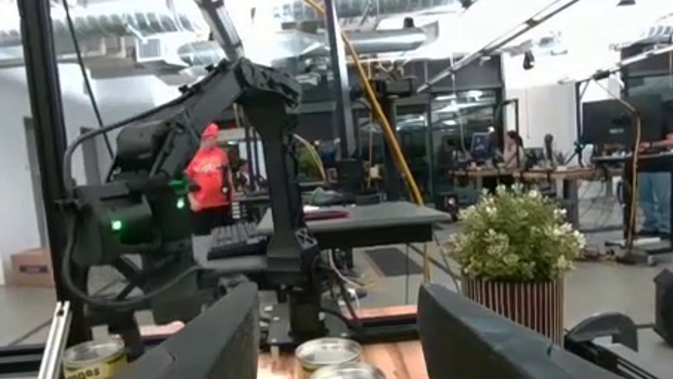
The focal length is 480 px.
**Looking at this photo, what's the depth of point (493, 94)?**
17.2 feet

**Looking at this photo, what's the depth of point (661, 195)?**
12.9 feet

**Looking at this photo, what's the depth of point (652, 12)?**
16.9 feet

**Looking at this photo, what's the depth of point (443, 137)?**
17.1 feet

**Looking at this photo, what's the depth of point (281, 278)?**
2.4 feet

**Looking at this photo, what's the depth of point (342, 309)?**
2.8 feet

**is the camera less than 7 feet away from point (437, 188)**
No

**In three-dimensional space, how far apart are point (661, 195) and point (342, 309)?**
13.1 feet

